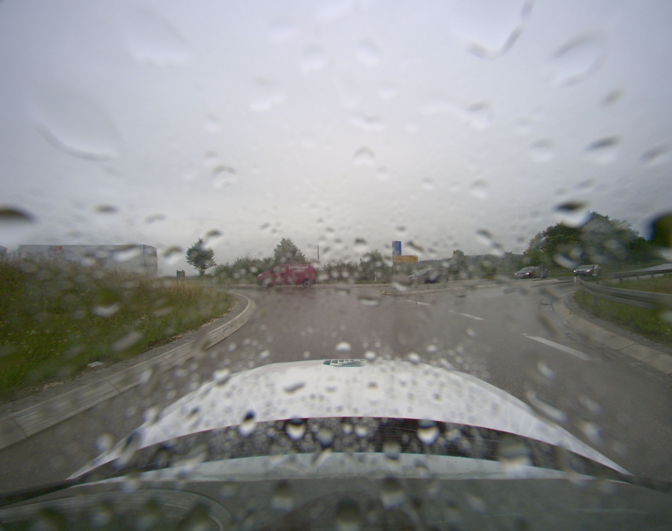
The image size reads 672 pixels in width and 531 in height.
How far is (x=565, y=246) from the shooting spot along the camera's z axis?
59724 millimetres

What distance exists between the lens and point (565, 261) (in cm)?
5928

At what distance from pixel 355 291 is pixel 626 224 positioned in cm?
9779

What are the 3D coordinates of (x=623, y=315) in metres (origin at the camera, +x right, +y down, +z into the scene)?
(6.47, 1.17, 5.75)

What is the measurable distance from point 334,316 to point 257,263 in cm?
3049

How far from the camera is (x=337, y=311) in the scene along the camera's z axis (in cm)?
851

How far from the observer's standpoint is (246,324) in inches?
260

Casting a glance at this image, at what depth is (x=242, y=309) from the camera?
8.18 m

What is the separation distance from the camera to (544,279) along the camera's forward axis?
2228 cm

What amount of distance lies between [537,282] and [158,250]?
3247 centimetres

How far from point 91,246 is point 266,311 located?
19120mm

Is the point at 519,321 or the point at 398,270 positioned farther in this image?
the point at 398,270

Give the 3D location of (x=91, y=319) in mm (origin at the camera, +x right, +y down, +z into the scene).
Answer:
(-5733, 1247, 5775)

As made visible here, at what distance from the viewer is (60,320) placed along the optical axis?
500 cm

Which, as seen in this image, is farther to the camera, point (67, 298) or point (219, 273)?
point (219, 273)

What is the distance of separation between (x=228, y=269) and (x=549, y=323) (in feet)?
107

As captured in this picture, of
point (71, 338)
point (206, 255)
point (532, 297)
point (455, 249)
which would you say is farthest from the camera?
point (455, 249)

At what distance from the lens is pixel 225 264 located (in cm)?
3255

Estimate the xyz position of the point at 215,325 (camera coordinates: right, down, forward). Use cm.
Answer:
(-303, 145, 606)

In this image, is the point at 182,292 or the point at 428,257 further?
the point at 428,257

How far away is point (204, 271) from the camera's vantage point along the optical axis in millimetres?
34827

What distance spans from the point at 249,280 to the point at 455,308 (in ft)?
75.7

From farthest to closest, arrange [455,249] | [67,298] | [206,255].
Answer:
[455,249] > [206,255] > [67,298]
